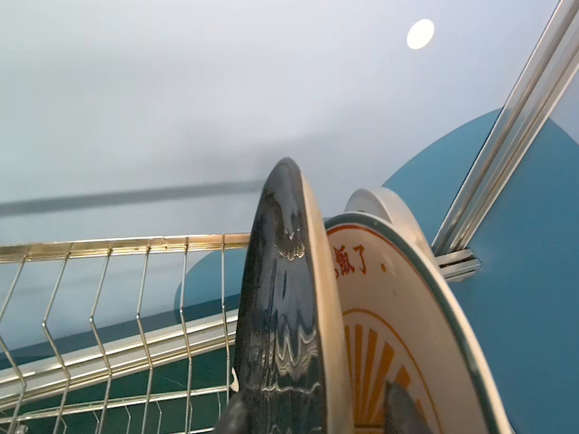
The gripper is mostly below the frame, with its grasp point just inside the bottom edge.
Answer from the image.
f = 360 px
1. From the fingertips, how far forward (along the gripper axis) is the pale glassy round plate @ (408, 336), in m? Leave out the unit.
0.033
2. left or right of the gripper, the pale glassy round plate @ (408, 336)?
right
